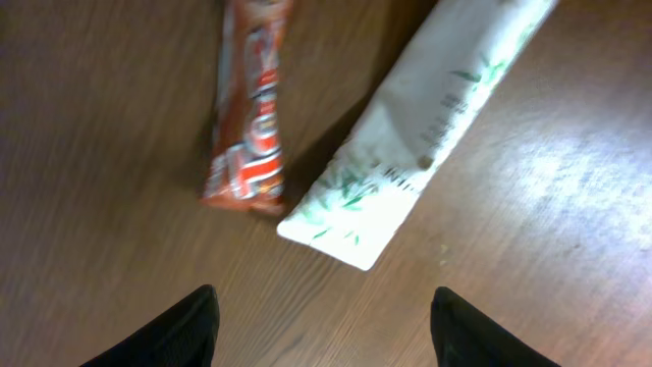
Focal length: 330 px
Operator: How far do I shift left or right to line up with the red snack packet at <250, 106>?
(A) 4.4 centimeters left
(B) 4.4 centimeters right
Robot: (A)
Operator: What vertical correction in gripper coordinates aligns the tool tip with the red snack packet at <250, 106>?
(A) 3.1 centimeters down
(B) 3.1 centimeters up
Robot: (B)
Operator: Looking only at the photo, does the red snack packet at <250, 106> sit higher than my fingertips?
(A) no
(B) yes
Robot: (B)
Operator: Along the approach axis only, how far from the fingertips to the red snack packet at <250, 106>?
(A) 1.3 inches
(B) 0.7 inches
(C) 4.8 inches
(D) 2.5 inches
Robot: (C)
